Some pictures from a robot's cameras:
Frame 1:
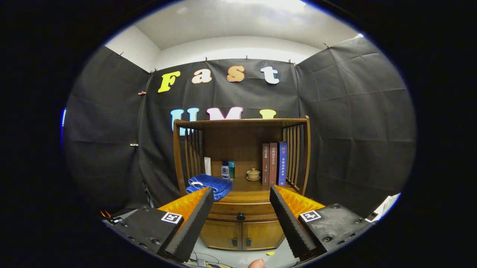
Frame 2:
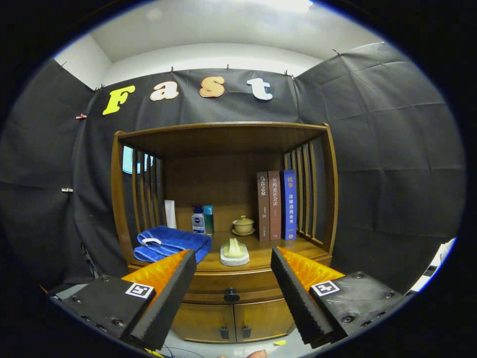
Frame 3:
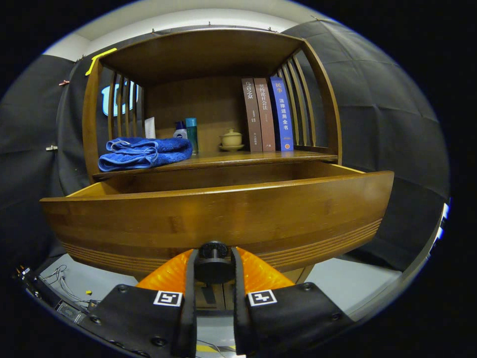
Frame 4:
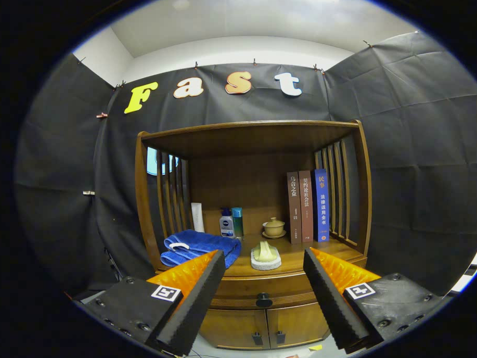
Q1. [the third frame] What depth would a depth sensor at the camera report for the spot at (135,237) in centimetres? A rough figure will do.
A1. About 14 centimetres.

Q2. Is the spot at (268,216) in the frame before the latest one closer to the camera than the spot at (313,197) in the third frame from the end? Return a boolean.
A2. True

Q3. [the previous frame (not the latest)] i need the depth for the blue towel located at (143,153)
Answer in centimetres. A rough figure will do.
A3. About 27 centimetres.

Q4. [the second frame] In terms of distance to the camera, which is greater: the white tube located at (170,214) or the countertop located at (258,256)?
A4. The white tube.

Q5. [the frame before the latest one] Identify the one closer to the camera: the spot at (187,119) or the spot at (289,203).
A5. The spot at (289,203).

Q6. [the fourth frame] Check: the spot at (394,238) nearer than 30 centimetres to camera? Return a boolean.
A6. False

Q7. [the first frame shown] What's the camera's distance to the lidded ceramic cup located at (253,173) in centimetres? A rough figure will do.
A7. About 70 centimetres.

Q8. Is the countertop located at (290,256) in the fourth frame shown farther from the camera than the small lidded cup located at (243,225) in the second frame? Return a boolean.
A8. False

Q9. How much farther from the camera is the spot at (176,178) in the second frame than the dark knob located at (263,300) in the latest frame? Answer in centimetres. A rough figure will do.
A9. 36 centimetres.

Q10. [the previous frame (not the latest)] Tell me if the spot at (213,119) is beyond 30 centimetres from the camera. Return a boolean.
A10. True

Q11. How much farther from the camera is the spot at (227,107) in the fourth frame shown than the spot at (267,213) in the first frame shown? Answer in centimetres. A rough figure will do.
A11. 63 centimetres.

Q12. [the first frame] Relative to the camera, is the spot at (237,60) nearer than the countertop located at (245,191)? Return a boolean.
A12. False

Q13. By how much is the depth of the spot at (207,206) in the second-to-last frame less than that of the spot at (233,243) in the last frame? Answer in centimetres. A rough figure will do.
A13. 31 centimetres.

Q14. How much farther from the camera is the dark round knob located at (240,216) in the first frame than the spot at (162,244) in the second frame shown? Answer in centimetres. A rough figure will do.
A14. 6 centimetres.

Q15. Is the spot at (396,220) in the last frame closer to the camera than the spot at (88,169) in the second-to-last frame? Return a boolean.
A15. False

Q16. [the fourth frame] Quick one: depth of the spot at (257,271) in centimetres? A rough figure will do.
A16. About 35 centimetres.

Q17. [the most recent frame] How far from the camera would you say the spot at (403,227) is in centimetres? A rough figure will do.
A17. About 54 centimetres.

